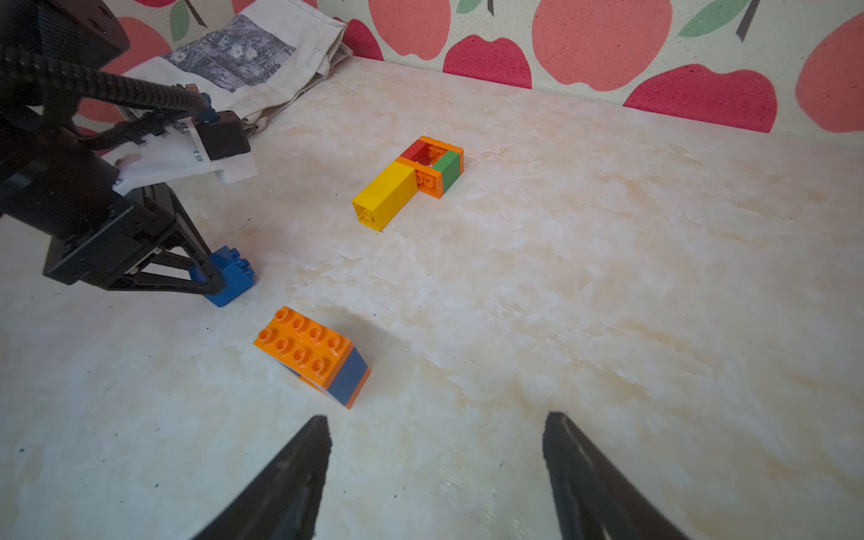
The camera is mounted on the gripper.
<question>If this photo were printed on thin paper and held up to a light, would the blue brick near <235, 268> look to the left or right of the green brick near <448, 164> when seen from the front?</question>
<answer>left</answer>
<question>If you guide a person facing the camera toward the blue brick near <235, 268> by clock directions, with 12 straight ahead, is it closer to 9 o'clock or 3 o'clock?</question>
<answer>3 o'clock</answer>
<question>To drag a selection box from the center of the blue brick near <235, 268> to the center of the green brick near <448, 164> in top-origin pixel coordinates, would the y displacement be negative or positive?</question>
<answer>negative</answer>
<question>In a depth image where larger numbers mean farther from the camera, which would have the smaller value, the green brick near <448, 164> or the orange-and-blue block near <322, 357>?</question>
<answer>the orange-and-blue block</answer>
